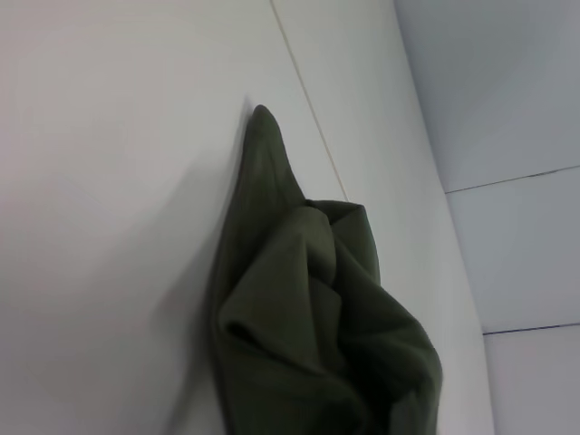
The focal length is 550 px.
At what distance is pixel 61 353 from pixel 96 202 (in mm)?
43

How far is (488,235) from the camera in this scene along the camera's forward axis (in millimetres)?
1086

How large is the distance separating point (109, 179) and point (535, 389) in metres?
1.148

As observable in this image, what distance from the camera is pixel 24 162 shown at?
0.135m

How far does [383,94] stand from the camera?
2.061 feet

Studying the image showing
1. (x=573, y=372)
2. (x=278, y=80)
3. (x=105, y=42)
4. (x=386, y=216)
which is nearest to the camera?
(x=105, y=42)

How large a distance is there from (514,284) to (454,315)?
0.372m

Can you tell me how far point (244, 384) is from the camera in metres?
0.199

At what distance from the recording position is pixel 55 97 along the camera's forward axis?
0.489 ft

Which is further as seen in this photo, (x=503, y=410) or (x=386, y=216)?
(x=503, y=410)

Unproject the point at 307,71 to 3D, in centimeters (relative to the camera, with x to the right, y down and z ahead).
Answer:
(1.6, -10.0, 37.0)

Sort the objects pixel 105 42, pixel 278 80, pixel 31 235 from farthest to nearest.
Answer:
pixel 278 80 > pixel 105 42 > pixel 31 235

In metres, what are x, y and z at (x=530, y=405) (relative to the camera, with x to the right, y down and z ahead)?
(0.481, 0.360, 1.087)

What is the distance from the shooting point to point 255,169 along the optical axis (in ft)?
0.802

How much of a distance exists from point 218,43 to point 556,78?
2.585 feet

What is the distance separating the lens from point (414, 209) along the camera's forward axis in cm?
68.5

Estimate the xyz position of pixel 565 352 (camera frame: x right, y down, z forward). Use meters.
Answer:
(0.576, 0.270, 1.138)

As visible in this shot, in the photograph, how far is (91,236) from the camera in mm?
152

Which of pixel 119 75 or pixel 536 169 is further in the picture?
pixel 536 169

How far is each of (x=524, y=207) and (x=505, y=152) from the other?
128 mm

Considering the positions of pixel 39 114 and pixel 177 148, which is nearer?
pixel 39 114

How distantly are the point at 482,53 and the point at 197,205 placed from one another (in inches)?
31.11

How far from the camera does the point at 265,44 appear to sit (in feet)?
1.010
